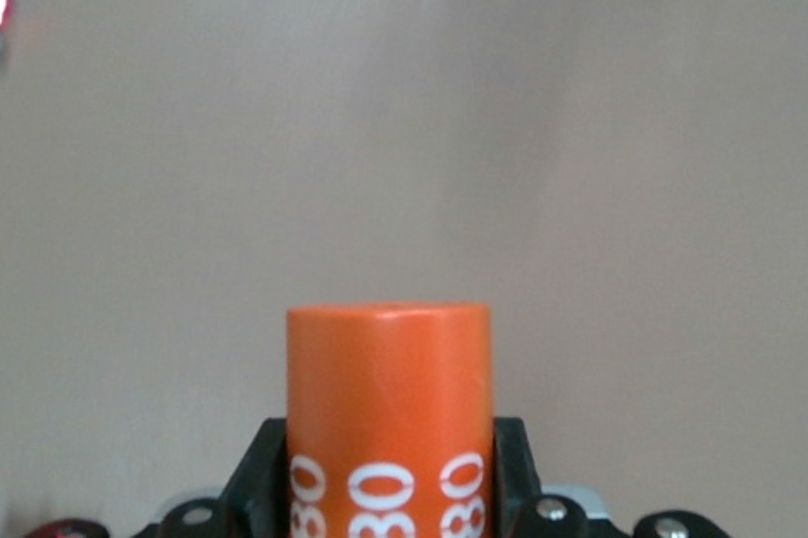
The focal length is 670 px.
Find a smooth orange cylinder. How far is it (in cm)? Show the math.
Position in the image: (390, 378)
Edge pixels: (290, 454), (491, 454)
Size in pixels = 491 - 290 = 201 px
True size ≈ 4.1 cm
Depth = focal length × true size / size in pixels = 670 × 4.1 / 201 = 13.7 cm
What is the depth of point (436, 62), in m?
0.323
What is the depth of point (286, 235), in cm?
31.7
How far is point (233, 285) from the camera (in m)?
0.314
